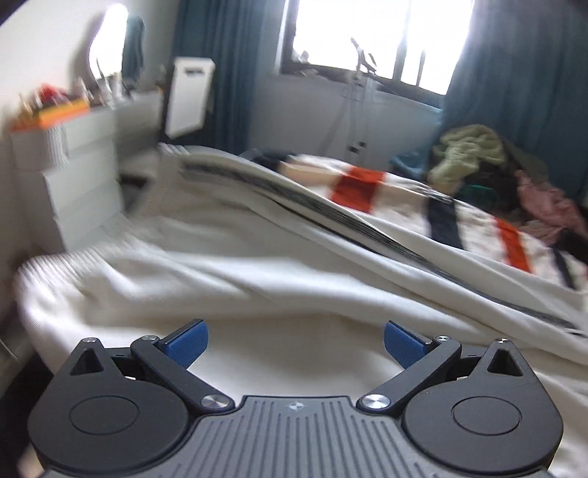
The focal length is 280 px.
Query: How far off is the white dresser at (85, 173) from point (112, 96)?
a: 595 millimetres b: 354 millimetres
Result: a
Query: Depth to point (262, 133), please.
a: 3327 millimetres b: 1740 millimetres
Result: b
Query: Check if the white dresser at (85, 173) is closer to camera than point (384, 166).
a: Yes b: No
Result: a
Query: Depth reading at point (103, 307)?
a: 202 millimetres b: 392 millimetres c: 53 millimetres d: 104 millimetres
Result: a
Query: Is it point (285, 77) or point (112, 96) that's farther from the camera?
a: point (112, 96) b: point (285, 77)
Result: b
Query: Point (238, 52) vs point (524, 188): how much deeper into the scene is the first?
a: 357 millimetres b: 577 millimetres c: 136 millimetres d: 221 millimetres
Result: a
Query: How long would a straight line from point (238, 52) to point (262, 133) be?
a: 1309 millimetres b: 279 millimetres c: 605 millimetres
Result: c
